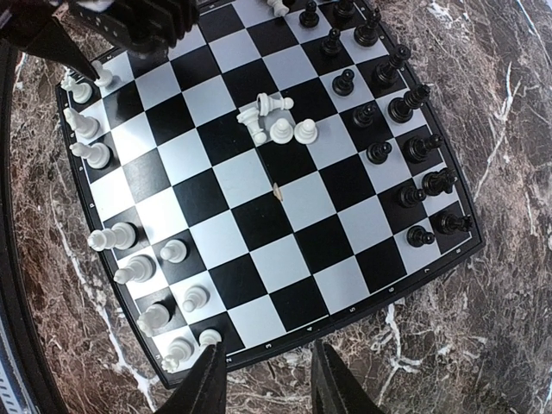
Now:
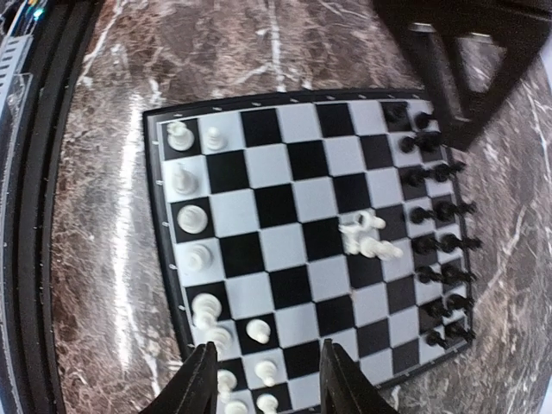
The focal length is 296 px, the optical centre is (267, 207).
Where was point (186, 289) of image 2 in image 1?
[104, 223]
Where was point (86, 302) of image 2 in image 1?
[45, 267]
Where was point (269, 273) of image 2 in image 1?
[173, 187]
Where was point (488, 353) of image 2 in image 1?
[515, 251]
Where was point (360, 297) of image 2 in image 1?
[287, 193]
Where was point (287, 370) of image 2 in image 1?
[220, 295]
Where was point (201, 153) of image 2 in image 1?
[100, 98]
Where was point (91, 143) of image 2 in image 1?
[28, 131]
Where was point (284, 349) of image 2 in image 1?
[209, 270]
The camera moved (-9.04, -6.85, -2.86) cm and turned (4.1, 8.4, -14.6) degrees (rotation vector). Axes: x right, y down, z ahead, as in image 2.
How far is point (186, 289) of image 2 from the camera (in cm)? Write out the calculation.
Match in image 1: (104, 223)
Lens distortion: too large to triangulate
Depth by eye ≈ 20.7 cm
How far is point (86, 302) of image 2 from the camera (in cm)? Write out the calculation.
Match in image 1: (45, 267)
Lens distortion: too large to triangulate
Depth by eye ≈ 20.9 cm
